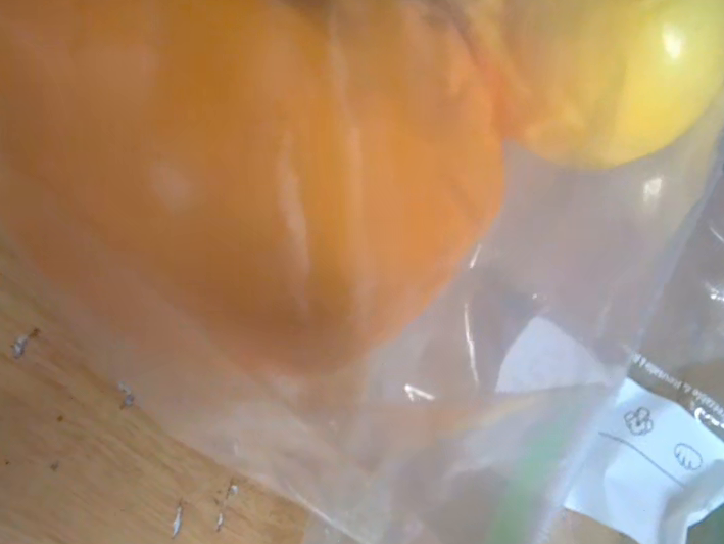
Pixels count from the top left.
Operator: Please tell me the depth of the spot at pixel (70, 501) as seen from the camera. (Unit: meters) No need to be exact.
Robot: approx. 0.15 meters
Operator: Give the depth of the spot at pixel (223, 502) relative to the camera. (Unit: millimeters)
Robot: approx. 171 millimeters
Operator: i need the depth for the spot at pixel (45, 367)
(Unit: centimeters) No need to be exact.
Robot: approx. 15 centimeters
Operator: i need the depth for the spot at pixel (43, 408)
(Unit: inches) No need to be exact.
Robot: approx. 6 inches
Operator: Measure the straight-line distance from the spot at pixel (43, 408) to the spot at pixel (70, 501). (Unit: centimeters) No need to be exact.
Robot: approx. 2 centimeters
